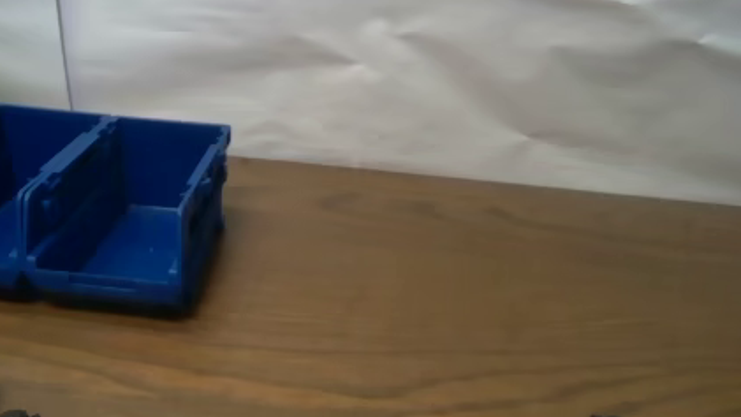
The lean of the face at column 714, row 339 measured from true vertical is 90 deg.
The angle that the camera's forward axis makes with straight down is 63 deg.
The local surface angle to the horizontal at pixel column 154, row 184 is 86 deg.
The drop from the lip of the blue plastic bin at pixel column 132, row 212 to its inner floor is 0.08 m.
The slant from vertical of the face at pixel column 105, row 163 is 0 deg.
